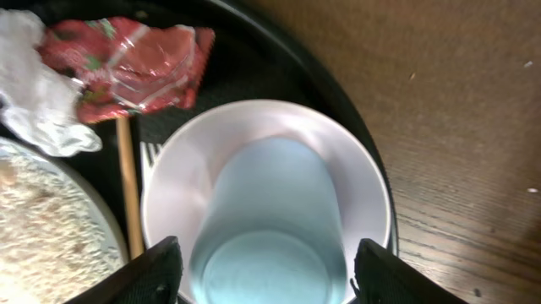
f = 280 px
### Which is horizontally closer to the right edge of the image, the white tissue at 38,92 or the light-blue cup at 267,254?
the light-blue cup

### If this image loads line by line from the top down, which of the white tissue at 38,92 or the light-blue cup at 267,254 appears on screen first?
the white tissue

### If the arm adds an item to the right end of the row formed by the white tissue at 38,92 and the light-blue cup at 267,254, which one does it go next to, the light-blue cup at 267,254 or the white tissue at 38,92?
the light-blue cup

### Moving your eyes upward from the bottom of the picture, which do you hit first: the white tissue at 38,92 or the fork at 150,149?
the fork

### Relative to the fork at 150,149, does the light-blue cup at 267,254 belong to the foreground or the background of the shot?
the foreground

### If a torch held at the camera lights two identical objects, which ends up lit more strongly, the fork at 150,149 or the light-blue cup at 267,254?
the light-blue cup

